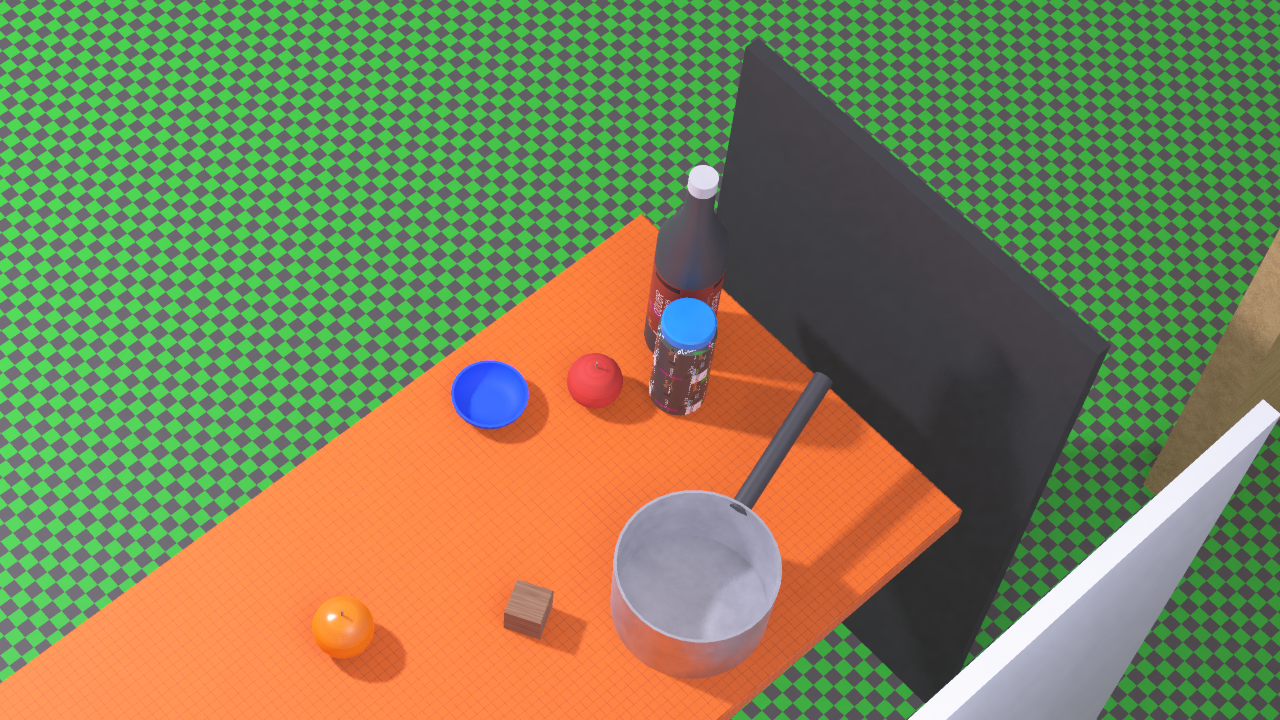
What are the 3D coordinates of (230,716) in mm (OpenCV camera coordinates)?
(-408, 355, 2393)

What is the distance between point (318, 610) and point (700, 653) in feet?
1.266

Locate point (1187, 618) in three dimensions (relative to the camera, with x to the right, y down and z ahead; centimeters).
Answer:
(77.5, 36.6, 340.0)

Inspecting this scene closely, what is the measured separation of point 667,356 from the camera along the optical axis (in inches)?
98.85

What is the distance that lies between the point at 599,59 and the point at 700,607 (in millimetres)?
1544

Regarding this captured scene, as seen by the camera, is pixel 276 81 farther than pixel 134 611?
Yes

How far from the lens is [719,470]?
2.578 m

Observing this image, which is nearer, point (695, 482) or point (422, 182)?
point (695, 482)

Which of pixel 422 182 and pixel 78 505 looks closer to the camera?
pixel 78 505

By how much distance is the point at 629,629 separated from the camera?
2.420m

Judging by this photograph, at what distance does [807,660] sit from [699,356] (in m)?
0.939

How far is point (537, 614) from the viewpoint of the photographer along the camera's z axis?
2431mm

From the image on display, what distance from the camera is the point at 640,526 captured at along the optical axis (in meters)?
2.467

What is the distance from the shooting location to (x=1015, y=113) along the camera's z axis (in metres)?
3.844

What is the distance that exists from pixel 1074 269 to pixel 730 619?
4.602ft

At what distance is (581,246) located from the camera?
11.980 ft

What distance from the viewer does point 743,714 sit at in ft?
10.747
